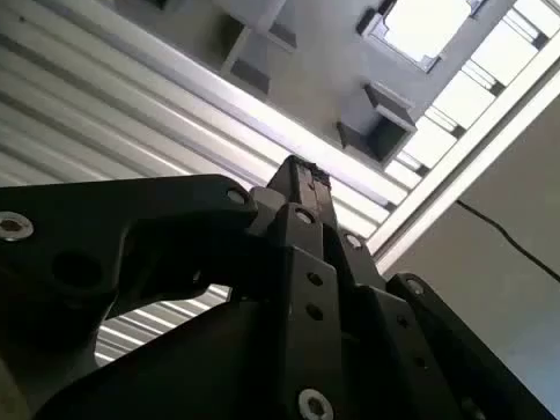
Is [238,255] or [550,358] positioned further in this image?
[550,358]

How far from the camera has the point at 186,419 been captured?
6.2 cm

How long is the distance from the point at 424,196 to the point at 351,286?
11.30 inches

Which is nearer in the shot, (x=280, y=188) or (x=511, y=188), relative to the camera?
(x=280, y=188)

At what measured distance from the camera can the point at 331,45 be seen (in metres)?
0.300

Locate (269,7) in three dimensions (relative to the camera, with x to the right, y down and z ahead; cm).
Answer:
(-0.4, -7.1, 15.9)

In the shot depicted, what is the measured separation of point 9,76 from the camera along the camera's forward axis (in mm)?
315

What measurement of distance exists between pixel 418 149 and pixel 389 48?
0.090 m

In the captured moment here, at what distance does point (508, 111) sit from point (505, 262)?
1.253m

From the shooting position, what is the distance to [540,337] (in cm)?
167.7

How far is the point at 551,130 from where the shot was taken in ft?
3.671

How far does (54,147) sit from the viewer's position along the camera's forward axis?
34.4 cm

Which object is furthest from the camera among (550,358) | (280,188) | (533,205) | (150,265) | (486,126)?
(550,358)

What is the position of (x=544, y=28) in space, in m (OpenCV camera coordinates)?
(0.178, -0.122, 0.300)

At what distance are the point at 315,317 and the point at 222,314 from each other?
1.7 centimetres

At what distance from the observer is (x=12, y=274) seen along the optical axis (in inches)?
2.52

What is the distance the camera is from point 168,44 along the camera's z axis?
304 mm

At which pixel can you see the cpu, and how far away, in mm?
(428, 12), 275 mm
